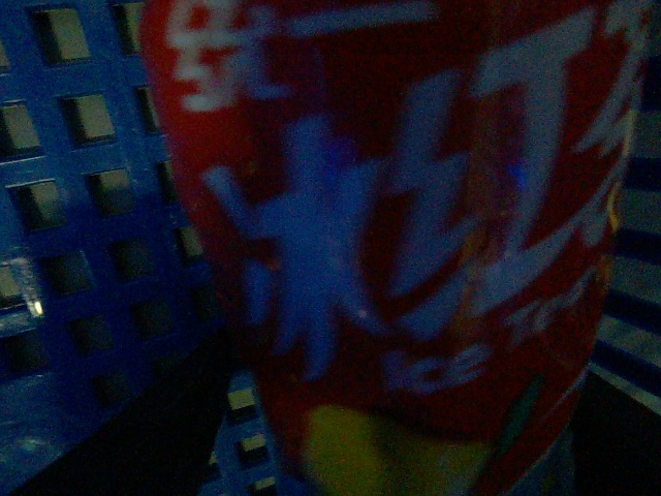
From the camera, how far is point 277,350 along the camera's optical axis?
6.8 centimetres

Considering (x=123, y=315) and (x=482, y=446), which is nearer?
(x=482, y=446)

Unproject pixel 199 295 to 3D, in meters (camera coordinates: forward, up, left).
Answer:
(0.096, -0.010, 0.031)

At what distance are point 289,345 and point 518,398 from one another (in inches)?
1.49

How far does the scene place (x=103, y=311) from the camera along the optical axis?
3.59 inches

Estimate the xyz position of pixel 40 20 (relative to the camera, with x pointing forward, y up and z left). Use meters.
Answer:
(0.076, 0.044, 0.054)

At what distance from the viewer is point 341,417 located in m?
0.067

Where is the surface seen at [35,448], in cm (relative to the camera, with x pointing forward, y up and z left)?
(9.2, -4.4, 6.6)

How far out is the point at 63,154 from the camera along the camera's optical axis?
82 millimetres

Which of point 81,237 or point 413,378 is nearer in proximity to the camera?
point 413,378

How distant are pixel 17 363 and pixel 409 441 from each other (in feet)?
0.276

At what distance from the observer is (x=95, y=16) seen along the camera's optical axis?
7.8 centimetres

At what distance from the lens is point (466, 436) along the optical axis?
6.4cm

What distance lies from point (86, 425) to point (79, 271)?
3.6cm

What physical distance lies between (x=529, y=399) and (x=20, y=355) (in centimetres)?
10.2

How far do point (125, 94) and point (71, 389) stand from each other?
0.216ft

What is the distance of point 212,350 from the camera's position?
0.293ft

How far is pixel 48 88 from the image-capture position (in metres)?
0.078

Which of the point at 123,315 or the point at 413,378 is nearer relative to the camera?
the point at 413,378

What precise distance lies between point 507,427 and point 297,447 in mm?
36

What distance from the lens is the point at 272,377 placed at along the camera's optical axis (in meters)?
0.072
